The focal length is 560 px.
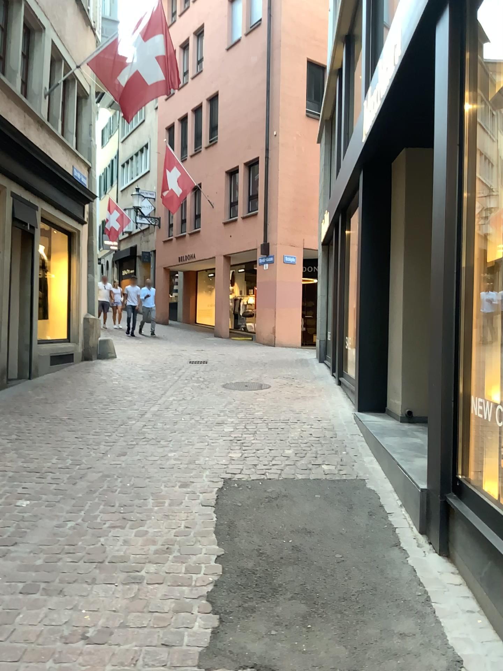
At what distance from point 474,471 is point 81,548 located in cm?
199

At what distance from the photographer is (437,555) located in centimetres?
271

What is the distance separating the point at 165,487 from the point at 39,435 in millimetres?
1806

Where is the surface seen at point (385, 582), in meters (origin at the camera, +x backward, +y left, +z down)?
(-2.49, -0.60, 1.13)

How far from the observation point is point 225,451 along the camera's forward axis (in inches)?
181

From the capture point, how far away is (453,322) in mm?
2803

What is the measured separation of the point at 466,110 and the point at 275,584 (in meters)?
2.46

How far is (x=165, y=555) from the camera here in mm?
2742

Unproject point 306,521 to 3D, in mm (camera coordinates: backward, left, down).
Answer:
(-3172, -319, 1100)

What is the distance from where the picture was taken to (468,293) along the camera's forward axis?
2773 millimetres

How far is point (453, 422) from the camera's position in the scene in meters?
2.78

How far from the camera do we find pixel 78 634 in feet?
6.95

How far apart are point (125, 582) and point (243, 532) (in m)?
0.75

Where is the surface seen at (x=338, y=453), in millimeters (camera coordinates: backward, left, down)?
(-4535, -712, 1019)

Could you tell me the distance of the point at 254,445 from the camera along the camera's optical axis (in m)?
4.75

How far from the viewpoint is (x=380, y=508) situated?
3.36m

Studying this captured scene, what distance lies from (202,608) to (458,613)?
1036mm
